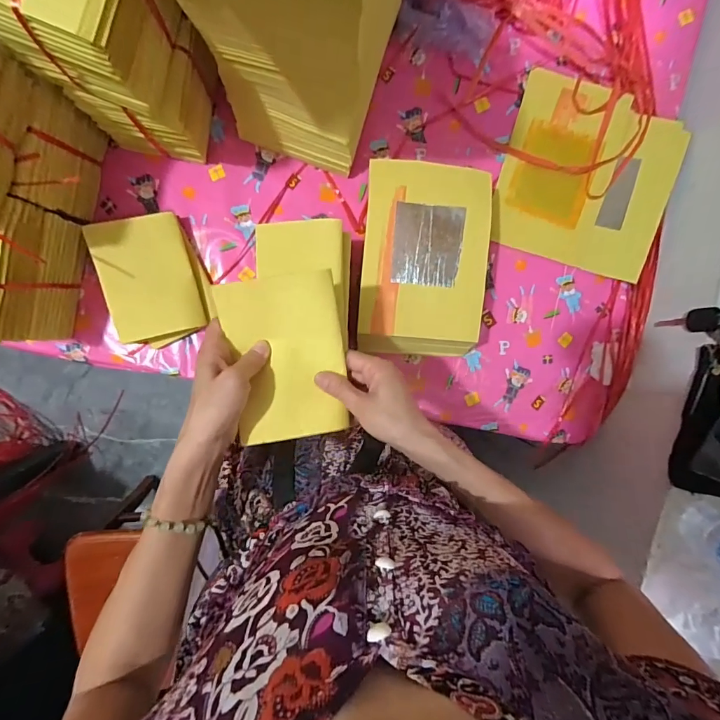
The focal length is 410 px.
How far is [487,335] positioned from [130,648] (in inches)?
21.94

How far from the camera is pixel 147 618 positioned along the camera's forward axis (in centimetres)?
33.8

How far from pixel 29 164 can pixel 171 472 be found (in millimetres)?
379

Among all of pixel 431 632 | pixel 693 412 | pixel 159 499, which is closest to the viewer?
pixel 431 632

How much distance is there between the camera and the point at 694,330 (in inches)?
20.51

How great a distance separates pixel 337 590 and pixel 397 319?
359 mm

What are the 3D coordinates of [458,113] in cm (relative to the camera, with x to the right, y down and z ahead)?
(14.4, -35.9, 59.3)

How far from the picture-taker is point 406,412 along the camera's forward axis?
38.0 cm

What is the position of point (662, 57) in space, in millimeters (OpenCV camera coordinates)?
(451, -451, 603)

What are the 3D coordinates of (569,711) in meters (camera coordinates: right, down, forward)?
(0.094, 0.158, 0.180)

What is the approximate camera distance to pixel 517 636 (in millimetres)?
208

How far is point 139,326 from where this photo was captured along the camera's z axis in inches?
21.75

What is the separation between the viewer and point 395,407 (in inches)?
14.99

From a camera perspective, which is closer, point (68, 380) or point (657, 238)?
point (657, 238)

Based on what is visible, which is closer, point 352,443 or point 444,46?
point 352,443

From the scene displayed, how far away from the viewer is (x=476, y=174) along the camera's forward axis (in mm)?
527

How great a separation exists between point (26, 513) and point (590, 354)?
1.550 meters

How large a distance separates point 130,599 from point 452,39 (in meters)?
0.751

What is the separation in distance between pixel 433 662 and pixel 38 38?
51.7 centimetres

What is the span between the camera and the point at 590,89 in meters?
0.599

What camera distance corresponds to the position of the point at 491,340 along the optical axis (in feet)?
2.068

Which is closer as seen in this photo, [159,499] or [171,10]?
[159,499]

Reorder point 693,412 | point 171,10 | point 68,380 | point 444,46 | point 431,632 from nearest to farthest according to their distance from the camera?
point 431,632, point 171,10, point 693,412, point 444,46, point 68,380
